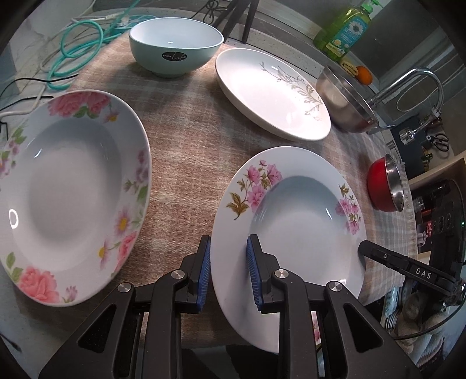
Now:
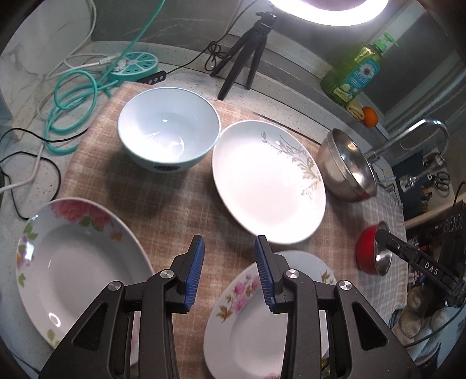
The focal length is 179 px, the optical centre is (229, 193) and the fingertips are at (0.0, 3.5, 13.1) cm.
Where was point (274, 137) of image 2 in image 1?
[272, 67]
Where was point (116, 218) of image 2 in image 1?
[117, 98]
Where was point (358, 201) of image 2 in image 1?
[363, 130]
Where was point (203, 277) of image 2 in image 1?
[207, 173]
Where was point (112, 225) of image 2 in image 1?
[110, 106]
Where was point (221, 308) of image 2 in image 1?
[233, 197]
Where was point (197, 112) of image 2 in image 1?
[200, 34]
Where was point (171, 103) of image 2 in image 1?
[177, 29]
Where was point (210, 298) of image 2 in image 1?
[216, 199]
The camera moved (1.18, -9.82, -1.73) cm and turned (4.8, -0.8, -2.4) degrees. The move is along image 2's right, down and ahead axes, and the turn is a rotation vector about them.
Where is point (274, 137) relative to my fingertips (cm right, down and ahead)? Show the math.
Match in image 1: (272, 67)
Lens distortion: too large to triangulate
Depth by eye ≈ 27.5 cm
Right of the camera ≈ 7.2 cm
Down from the camera ≈ -9.1 cm
From the fingertips = (right, down, depth) − fingertips = (7.2, -9.1, 27.5) − (0.0, 3.5, 13.1) = (7.2, -12.6, 14.4) cm
Between the fingers? no
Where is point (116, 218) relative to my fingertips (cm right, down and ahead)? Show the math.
Match in image 1: (117, 98)
Lens distortion: too large to triangulate
Depth by eye ≈ 13.8 cm
Right of the camera ≈ -10.3 cm
Down from the camera ≈ 2.3 cm
From the fingertips = (right, down, depth) − fingertips = (-10.3, 2.3, 13.8) − (0.0, 3.5, 13.1) = (-10.3, -1.2, 0.7) cm
Between the fingers? no
